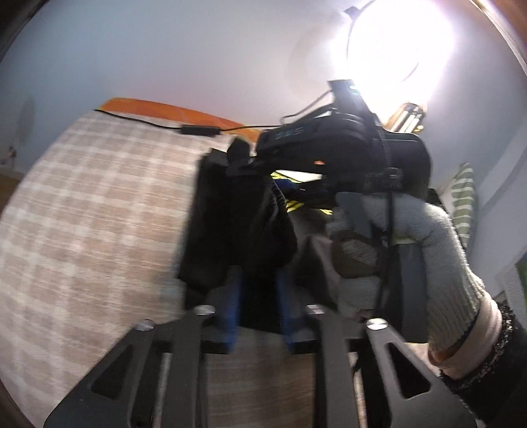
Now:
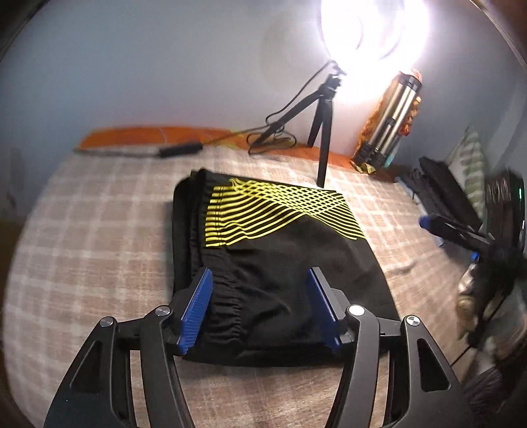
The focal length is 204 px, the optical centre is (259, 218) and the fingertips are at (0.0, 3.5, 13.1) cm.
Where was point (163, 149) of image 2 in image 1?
[185, 126]
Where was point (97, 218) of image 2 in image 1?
[112, 170]
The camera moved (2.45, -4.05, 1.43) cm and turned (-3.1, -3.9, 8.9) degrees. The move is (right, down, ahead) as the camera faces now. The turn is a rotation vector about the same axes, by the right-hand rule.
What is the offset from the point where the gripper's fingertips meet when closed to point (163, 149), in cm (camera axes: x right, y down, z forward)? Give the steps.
Same point in image 1: (185, 126)
Lens distortion: noticeable, but triangulation still works here
Without the rotation = (185, 126) rotated by (3.1, 3.9, -8.9) degrees = (185, 127)
Shift in x = 185 - 163 = 22 px
Pixels from centre = 185 - 259 = -74 px
Depth = (focal length × move right - pixels from centre × move ahead) / shift = (204 × 2.45 - (-74) × 1.43) / 22 = (499.8 - (-105.82)) / 22 = 605.62 / 22 = 27.5 cm
Right of the camera ≈ -14.7 cm
Down from the camera ≈ -10.5 cm
From the fingertips = (right, down, depth) - fingertips = (-14.7, -10.5, 27.5) - (0.0, 3.5, 13.1) = (-14.7, -14.0, 14.4) cm
Between the fingers? no
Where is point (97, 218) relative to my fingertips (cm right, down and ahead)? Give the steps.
Same point in image 1: (112, 170)
Lens distortion: too large to triangulate
Estimated depth ≈ 18.4 cm
Right of the camera ≈ -19.2 cm
Down from the camera ≈ 0.0 cm
From the fingertips = (right, down, depth) - fingertips = (-19.2, 0.0, 18.4) - (0.0, 3.5, 13.1) = (-19.2, -3.5, 5.3) cm
Between the fingers? no
